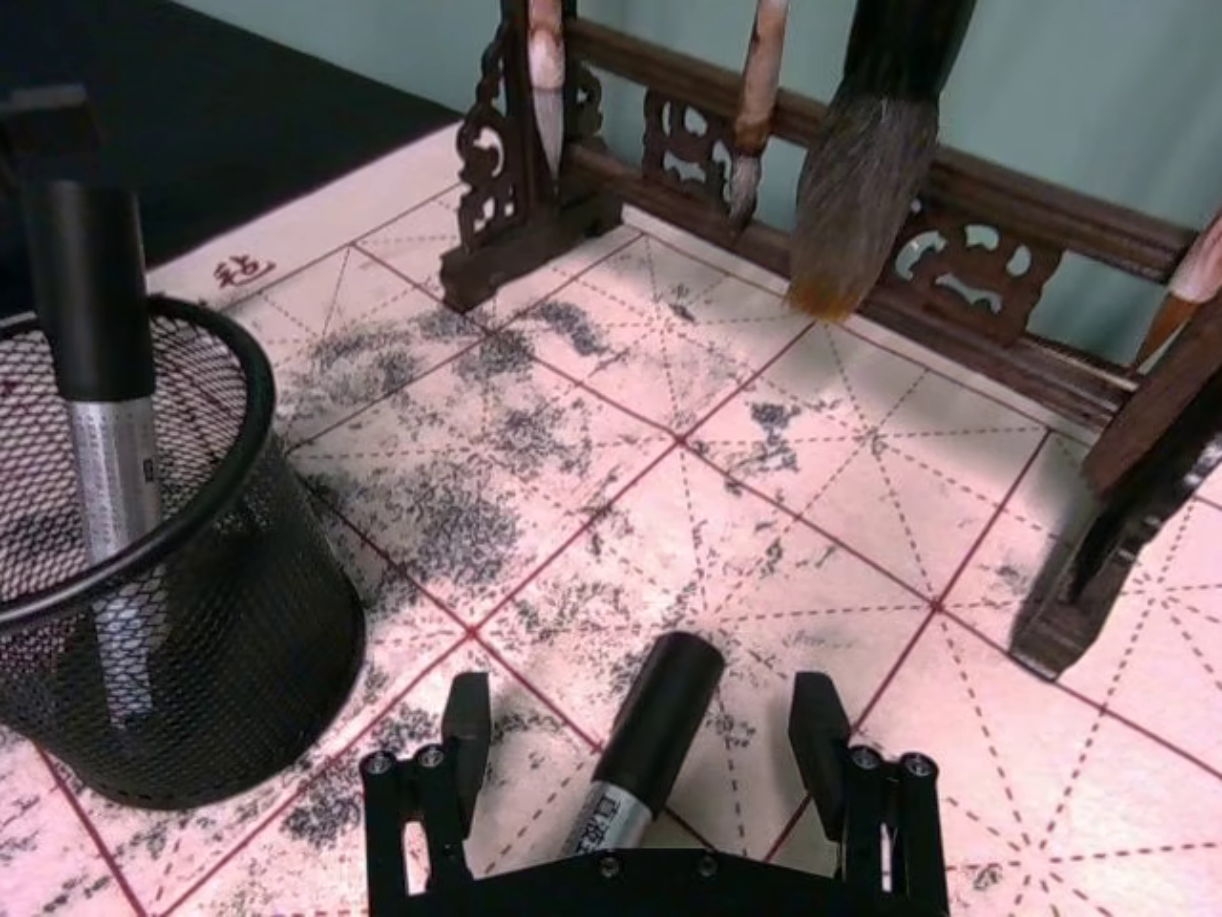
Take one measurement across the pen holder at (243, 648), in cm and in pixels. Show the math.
True span ≈ 12.4 cm
Edge pixels: (182, 302), (182, 807)
Span in pixels = 807 - 302 = 505 px
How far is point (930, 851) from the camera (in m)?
0.119
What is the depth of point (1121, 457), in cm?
20.3
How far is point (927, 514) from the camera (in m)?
0.251
